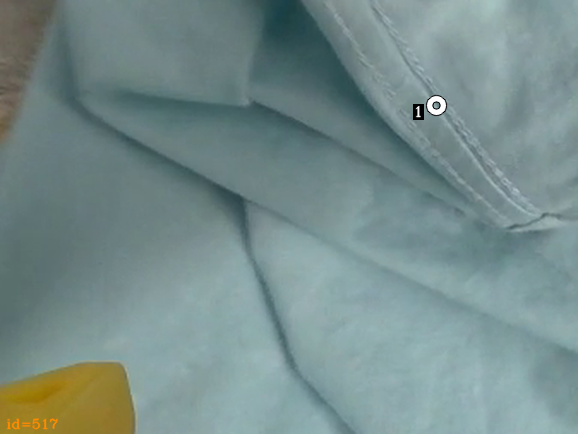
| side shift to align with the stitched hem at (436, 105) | 1.3 cm right |
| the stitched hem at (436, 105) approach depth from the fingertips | 5.4 cm |
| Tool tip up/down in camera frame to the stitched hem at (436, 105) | Up |
